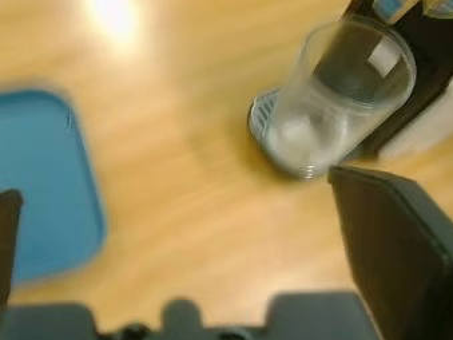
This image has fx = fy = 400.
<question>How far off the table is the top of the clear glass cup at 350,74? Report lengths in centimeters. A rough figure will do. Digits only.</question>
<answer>11</answer>
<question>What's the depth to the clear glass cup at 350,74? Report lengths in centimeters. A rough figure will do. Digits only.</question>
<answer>29</answer>
